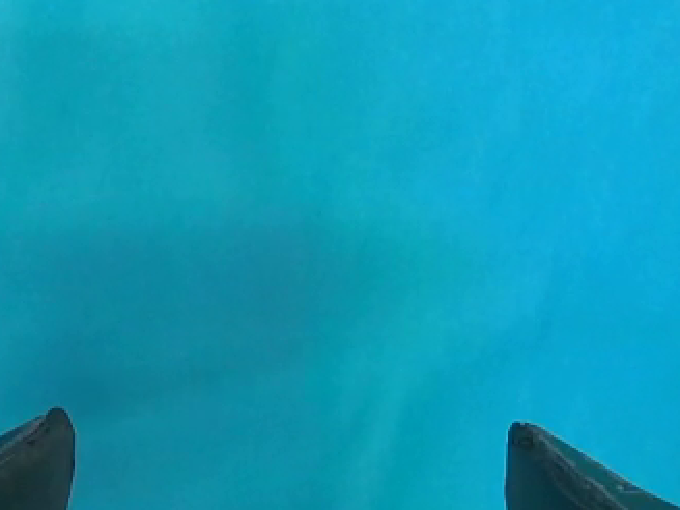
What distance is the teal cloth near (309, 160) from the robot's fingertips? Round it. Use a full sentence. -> From the end effector fingertips to the teal cloth near (309, 160) it is 13 centimetres.
